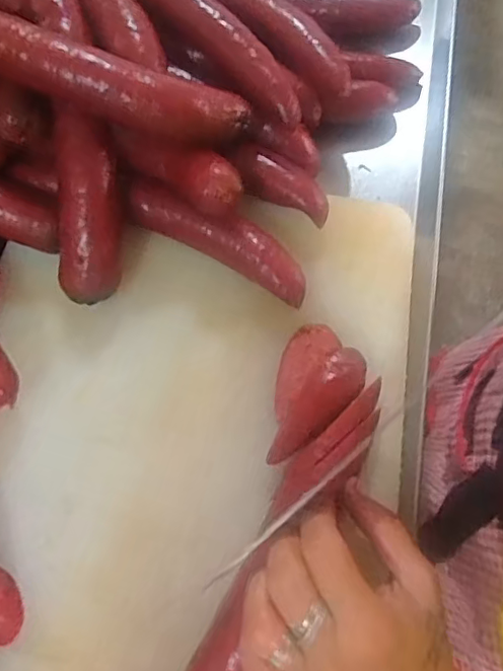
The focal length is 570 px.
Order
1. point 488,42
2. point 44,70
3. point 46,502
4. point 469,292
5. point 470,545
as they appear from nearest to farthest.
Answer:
point 44,70 < point 46,502 < point 470,545 < point 469,292 < point 488,42

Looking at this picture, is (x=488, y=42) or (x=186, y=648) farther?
(x=488, y=42)

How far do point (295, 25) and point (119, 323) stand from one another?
0.26 m

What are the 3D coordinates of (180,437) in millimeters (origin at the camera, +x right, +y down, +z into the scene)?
(-44, 60, 380)

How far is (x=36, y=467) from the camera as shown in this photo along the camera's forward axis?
1.229ft

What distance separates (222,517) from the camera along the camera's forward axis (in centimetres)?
37.0

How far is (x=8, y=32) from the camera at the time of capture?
32.9cm

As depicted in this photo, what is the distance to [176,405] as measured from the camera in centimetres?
38.4

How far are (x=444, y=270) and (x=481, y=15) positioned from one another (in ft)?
2.83

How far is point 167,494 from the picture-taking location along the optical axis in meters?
0.37

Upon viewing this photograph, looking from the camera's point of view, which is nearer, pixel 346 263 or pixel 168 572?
pixel 168 572

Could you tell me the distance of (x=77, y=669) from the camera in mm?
351

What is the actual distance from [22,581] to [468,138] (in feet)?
4.51

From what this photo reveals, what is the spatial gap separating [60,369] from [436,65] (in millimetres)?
421

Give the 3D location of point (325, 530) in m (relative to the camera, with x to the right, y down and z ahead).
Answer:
(0.036, 0.090, 0.294)

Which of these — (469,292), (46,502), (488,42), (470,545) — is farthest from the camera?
(488,42)

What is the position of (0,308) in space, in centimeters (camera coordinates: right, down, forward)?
(-17.0, -2.2, 40.1)

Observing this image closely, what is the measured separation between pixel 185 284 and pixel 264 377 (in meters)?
0.08

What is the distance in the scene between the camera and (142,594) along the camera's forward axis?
13.98 inches

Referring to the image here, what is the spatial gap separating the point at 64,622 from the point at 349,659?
6.58 inches

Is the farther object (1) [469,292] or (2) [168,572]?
(1) [469,292]

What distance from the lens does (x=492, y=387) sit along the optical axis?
1.431 feet

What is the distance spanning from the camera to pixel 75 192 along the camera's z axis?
0.36m
